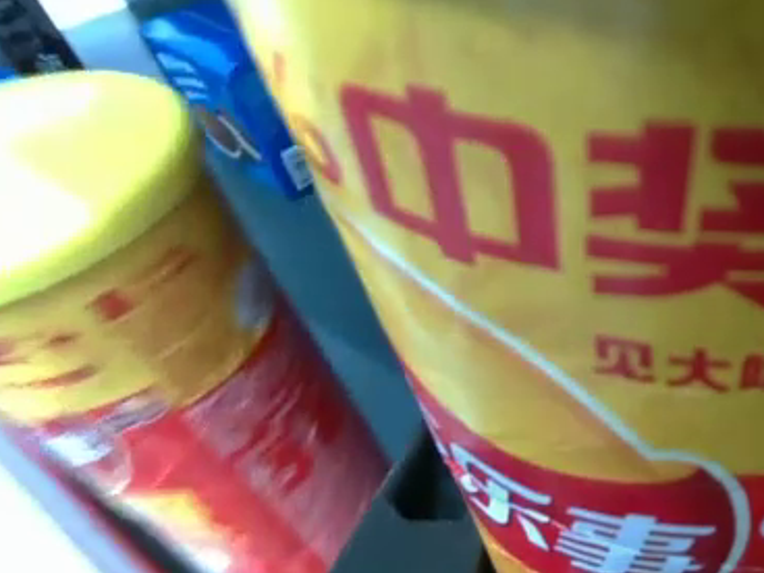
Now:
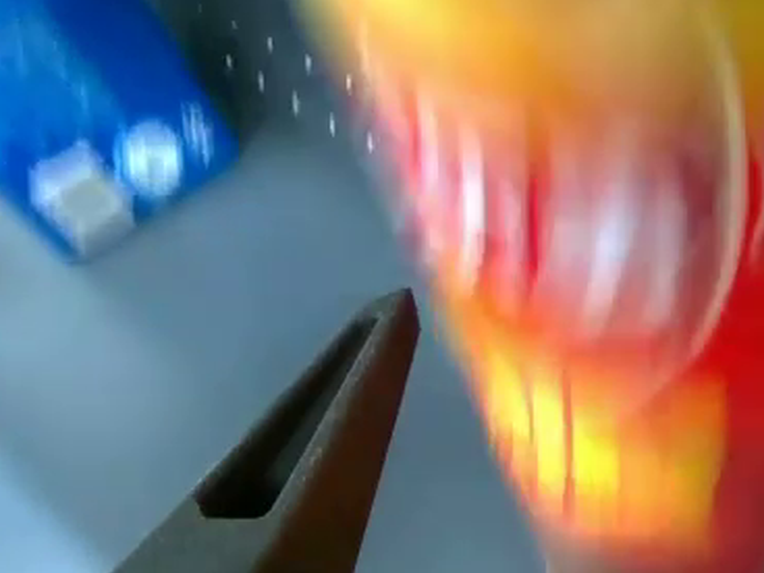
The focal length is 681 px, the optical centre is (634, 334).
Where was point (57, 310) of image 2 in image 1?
[268, 233]
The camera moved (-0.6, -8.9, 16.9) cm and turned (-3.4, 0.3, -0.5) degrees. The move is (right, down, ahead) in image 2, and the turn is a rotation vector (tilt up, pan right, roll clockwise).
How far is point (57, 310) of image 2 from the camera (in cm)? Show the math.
Match in image 1: (268, 233)
Lens distortion: too large to triangulate
Depth by eye: about 28.9 cm
